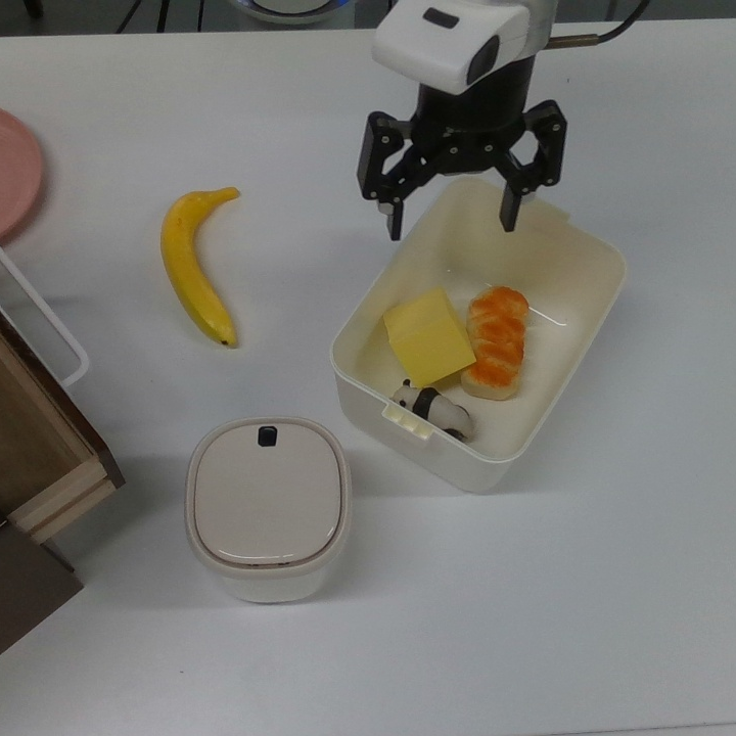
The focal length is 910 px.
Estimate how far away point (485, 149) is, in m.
0.645
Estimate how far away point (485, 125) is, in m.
0.607
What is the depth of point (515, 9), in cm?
53.5
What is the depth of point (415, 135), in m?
0.638
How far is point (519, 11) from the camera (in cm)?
53.7
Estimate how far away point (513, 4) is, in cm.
53.5
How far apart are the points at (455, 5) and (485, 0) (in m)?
0.018
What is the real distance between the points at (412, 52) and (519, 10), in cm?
6.9
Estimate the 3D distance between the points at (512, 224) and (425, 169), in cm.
10.1
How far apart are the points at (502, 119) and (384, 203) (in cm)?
11.7
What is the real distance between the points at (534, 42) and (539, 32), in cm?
0.7
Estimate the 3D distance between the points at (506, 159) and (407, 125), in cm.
7.8
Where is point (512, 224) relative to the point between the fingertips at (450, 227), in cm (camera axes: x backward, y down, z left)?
0.6, -0.2, -4.8
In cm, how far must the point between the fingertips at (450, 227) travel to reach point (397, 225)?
5.0
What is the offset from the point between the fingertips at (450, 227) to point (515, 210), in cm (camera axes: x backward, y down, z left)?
1.6, -1.1, -4.9
